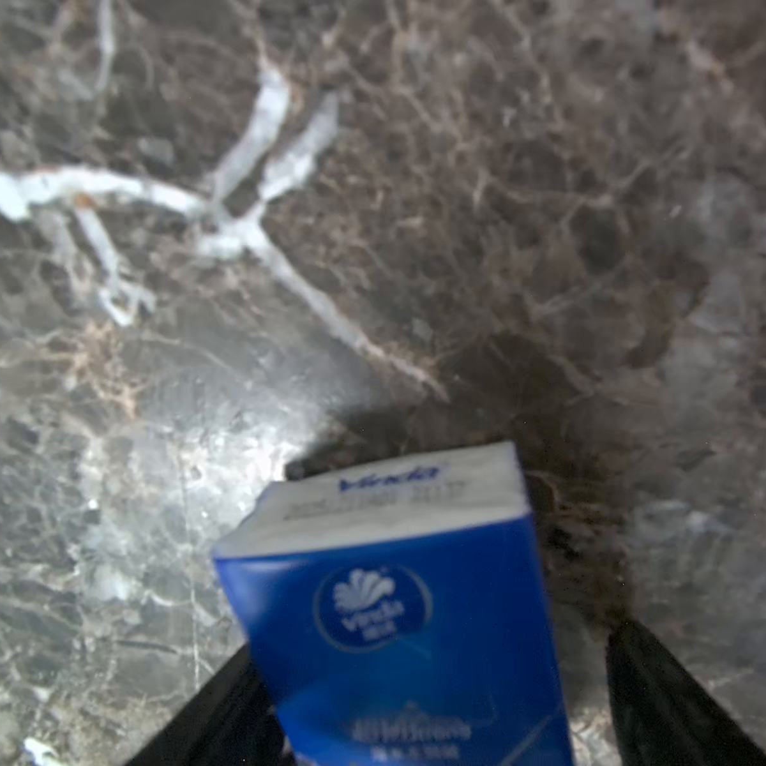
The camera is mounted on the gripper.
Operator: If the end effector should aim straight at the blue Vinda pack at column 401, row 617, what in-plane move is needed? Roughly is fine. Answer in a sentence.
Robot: Getting the TCP in line with the blue Vinda pack at column 401, row 617 takes 7 mm to the left and 29 mm up.
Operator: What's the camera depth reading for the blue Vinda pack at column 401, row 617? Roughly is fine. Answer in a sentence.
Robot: The blue Vinda pack at column 401, row 617 appears at a camera distance of 67 mm.
